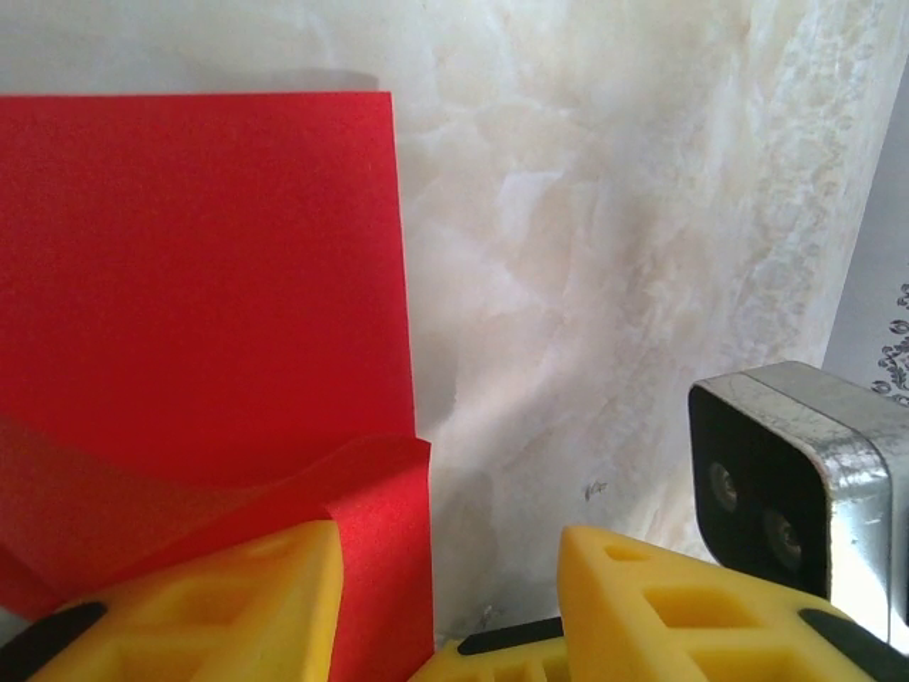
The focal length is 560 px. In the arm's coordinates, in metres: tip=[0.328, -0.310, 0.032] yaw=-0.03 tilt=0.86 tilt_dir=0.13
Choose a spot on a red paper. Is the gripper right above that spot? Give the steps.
Red paper: at (206, 354)
Spot straight below the gripper: (394, 517)
Offset right in the picture ≈ -0.029 m
Offset up in the picture ≈ 0.039 m
Picture right, in the arm's axes = (cos(yaw), sin(yaw)) = (cos(-0.03), sin(-0.03)) = (1.000, -0.030)
Picture up, in the arm's axes = (-sin(yaw), cos(yaw)) = (0.030, 1.000)
Move = offset right × picture right + offset up × picture up = -0.029 × (1.000, -0.030) + 0.039 × (0.030, 1.000) = (-0.028, 0.040) m
New position = tip + move = (0.328, -0.310) + (-0.028, 0.040) = (0.300, -0.270) m
Distance to move = √((-0.028)² + 0.040²) = 0.049 m
Lined up (within 0.02 m)? 0.049 ≥ 0.02, so no
